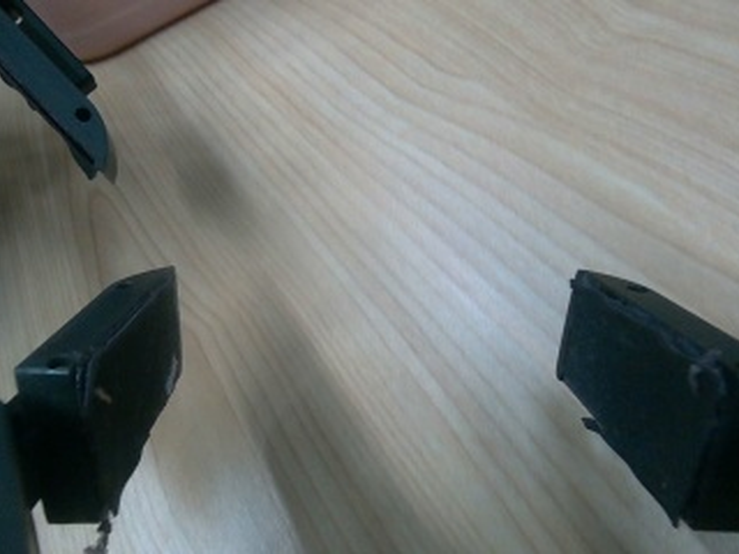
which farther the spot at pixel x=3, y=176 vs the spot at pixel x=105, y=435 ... the spot at pixel x=3, y=176
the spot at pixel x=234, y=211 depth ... 158 millimetres
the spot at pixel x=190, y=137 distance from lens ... 182 millimetres
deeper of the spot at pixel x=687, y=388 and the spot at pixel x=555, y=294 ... the spot at pixel x=555, y=294
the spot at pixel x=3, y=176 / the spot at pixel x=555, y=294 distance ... 208 millimetres
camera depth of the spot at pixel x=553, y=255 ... 133 millimetres
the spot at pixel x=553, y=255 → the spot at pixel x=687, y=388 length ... 68 millimetres
